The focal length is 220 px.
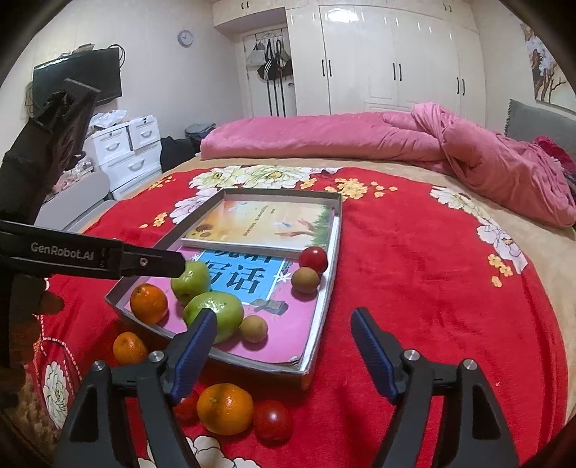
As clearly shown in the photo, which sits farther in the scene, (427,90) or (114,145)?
(427,90)

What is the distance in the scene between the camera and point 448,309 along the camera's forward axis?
6.88 inches

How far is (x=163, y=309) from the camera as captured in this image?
19.2 centimetres

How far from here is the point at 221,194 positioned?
40.5 centimetres

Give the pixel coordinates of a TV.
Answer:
[96,68]

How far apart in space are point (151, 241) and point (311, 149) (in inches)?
22.18

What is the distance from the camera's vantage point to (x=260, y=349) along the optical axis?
173 mm

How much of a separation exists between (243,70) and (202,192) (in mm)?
3423

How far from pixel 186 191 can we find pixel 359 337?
1.635ft

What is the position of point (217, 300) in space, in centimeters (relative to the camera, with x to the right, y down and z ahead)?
(-5.6, 3.9, 17.3)

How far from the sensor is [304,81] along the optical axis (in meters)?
2.04

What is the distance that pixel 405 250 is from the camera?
251 mm

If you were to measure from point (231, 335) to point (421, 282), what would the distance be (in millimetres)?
202

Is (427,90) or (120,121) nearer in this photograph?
(120,121)

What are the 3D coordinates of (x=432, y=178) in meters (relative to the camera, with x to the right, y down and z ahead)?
(0.418, -0.210, 0.503)

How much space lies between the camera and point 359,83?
1864 mm

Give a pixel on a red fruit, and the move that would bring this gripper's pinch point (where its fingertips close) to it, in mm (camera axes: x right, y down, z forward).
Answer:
(273, 421), offset (-9, 73, -17)

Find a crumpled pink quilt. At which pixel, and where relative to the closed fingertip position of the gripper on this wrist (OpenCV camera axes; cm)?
[396,139], offset (36.0, -40.4, 45.7)

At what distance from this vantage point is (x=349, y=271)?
0.781ft

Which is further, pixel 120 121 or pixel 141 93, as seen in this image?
pixel 141 93
